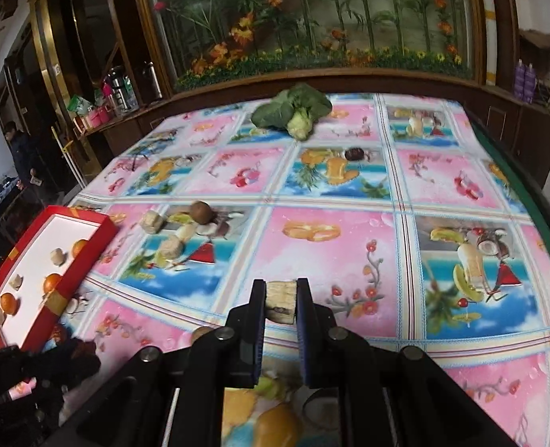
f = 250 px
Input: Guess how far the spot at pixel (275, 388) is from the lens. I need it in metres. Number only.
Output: 0.130
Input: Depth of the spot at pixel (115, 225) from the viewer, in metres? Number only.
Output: 0.285
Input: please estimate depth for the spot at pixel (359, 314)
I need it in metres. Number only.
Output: 0.158
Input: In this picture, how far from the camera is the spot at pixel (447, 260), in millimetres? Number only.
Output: 170
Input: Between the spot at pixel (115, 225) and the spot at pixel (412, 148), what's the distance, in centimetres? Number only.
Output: 43.9
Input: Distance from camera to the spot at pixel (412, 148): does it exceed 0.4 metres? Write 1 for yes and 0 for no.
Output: 0
